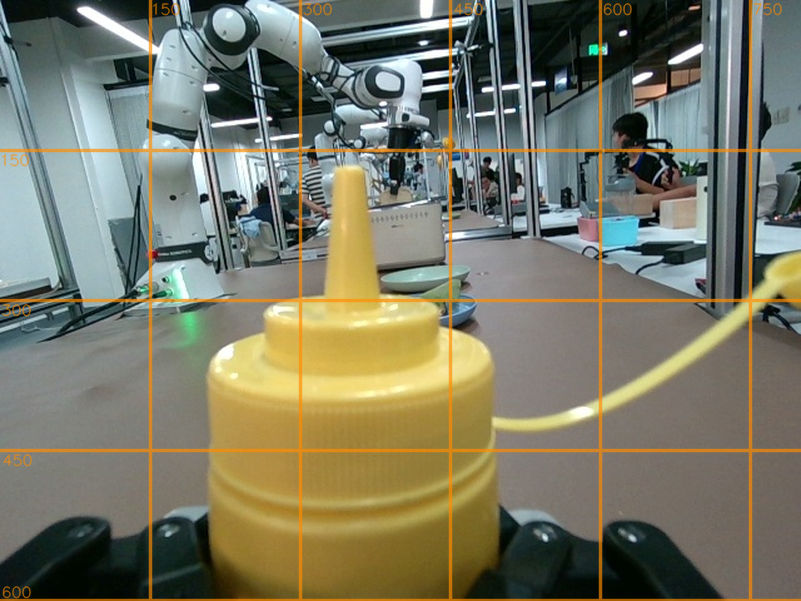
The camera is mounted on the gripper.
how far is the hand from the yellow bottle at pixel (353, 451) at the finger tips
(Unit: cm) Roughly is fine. 9 centimeters
